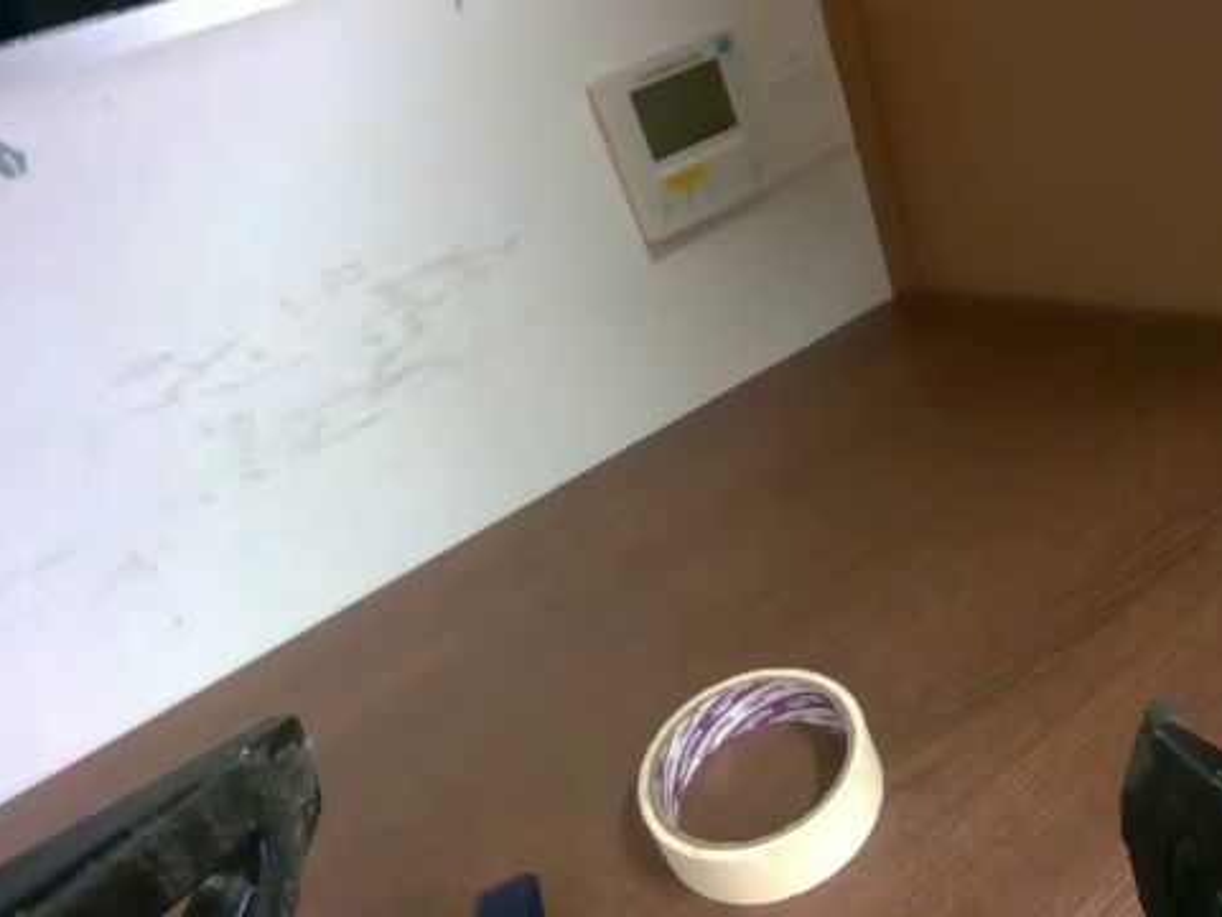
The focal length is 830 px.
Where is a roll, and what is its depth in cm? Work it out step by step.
Position in the image: (765, 869)
Opposite edges: (657, 839), (869, 733)
Size in pixels = sqrt((869 - 657)^2 + (839 - 733)^2) = 237 px
Actual size: about 8.4 cm
Distance = focal length * actual size / size in pixels = 830 * 8.4 / 237 = 29.4 cm
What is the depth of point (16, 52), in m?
0.45
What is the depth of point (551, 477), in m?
0.66
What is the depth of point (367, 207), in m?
0.55
